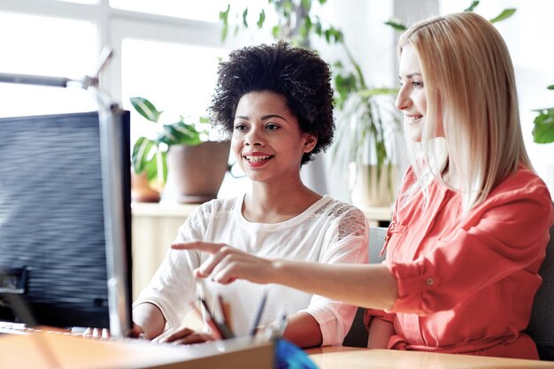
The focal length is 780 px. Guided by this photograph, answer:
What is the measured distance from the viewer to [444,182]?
4.97 ft

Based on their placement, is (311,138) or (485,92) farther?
(311,138)

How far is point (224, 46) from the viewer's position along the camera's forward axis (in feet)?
13.6

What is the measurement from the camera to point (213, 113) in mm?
1947

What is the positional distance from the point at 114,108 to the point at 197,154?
7.71ft

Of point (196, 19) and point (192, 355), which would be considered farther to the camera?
point (196, 19)

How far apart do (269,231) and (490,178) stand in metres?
0.56

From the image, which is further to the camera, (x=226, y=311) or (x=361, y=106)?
(x=361, y=106)

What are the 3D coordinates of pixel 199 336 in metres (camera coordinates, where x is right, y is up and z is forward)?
(-0.13, -0.26, 1.32)

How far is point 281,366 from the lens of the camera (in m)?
1.01

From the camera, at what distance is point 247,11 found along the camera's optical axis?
3.58 meters

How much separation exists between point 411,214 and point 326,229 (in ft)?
0.63

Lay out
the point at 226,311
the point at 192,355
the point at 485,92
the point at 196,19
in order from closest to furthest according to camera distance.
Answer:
the point at 192,355
the point at 226,311
the point at 485,92
the point at 196,19

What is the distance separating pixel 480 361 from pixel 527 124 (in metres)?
2.04

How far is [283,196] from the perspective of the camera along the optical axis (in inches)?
70.9

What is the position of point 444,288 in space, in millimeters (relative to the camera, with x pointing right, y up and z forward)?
(271, -168, 1262)

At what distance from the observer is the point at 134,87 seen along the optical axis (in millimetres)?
3898

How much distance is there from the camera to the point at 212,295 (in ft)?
5.34

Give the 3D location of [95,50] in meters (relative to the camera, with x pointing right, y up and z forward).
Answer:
(-0.88, 0.64, 3.77)

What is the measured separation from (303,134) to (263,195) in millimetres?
175

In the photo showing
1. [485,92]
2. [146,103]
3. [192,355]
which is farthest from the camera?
[146,103]

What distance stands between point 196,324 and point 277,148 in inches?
25.1

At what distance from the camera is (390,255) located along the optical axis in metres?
1.68
